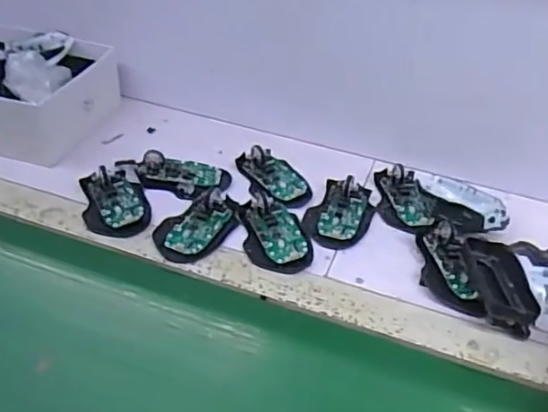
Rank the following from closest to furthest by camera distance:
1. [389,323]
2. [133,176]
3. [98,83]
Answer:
[389,323], [133,176], [98,83]

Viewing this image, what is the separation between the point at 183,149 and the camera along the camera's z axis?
78.3 cm

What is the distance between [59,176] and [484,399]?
1.772 feet

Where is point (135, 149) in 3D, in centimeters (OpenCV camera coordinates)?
(-18.7, -7.7, 78.1)

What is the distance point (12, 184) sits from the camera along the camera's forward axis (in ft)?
2.30

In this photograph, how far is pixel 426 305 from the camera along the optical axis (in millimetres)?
586

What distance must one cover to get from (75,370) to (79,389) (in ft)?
0.06

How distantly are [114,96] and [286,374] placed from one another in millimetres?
509

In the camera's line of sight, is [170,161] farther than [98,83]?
No

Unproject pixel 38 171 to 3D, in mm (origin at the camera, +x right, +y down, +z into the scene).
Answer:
(-294, -43, 720)

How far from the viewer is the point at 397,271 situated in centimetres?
62.3

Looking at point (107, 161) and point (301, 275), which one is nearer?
point (301, 275)

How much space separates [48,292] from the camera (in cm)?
54.9

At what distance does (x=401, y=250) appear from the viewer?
64.5 centimetres

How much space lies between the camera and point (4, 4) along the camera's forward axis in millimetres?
902

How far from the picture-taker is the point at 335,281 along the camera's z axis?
1.996 feet

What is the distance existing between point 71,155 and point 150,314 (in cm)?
29.9

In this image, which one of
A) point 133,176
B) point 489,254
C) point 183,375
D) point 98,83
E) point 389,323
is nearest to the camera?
point 183,375

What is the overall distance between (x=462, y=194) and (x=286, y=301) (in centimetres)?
27.4

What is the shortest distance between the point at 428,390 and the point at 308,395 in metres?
0.12

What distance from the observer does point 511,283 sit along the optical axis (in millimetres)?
588

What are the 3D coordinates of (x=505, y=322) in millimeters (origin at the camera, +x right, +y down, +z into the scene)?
(228, 115, 567)

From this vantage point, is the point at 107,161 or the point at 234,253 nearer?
the point at 234,253
